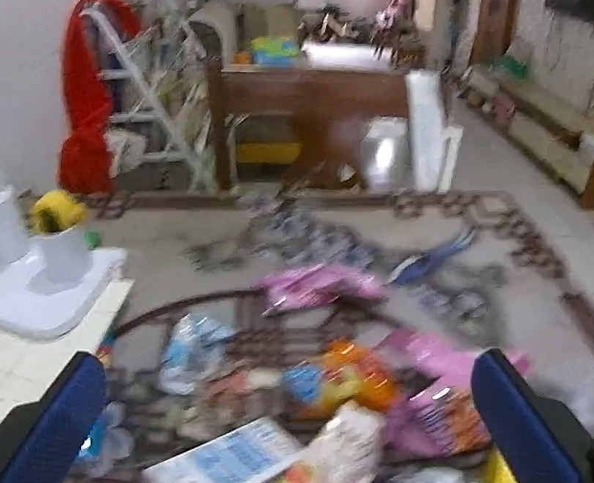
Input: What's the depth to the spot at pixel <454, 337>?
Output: About 18.6 in
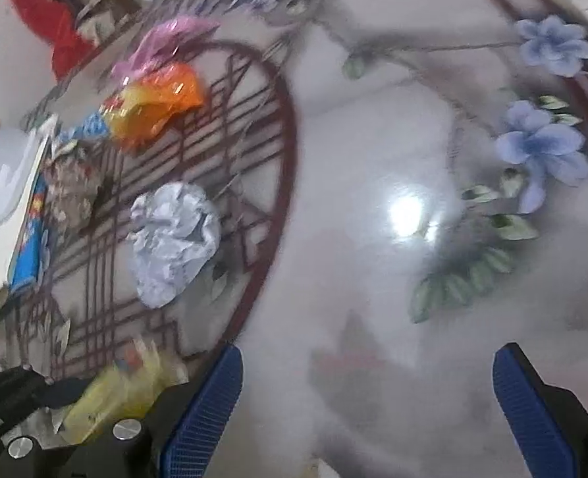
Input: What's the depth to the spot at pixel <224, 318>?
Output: About 10.0 in
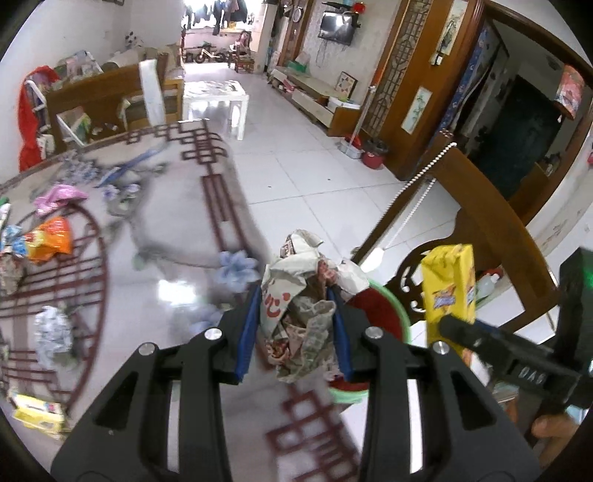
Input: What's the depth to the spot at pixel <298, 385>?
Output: About 8.6 in
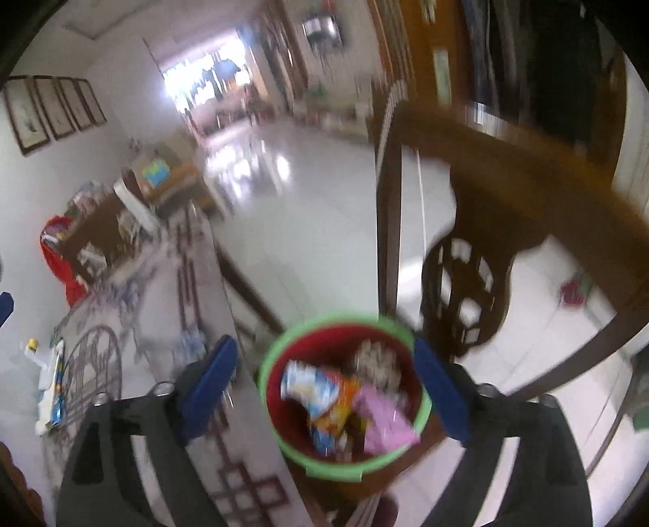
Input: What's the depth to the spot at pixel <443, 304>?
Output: About 14.1 in
